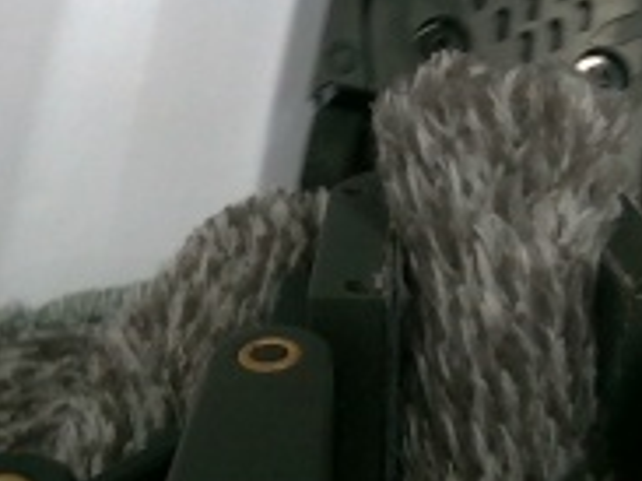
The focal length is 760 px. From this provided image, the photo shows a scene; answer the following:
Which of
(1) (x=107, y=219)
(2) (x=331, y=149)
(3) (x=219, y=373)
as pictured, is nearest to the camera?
(3) (x=219, y=373)

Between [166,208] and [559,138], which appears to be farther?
[166,208]

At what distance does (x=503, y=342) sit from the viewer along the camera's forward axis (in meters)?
0.073

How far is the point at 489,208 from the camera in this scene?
7.8 centimetres

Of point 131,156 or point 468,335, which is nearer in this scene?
point 468,335

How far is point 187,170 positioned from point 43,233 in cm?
2.9

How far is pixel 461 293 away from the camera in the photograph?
0.245 ft

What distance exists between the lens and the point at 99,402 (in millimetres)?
89

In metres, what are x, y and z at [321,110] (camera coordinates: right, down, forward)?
(0.000, -0.020, 0.115)

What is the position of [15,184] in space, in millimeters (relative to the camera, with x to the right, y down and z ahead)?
(-57, -11, 150)

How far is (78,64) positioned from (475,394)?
0.374 ft

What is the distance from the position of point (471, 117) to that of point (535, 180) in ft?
0.033

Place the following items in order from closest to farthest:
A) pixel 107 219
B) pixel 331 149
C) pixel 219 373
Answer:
pixel 219 373
pixel 331 149
pixel 107 219

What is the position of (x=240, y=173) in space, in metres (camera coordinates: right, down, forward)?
(-0.015, -0.013, 0.151)

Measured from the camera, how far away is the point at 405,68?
10.7 cm

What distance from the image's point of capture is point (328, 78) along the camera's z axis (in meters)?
0.110

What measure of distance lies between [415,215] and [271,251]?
20 millimetres

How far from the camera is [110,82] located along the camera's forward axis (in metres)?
0.154

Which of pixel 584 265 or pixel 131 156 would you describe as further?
pixel 131 156

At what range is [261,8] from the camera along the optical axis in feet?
0.515

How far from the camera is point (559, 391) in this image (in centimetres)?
7.2

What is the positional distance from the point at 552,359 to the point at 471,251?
0.013 metres
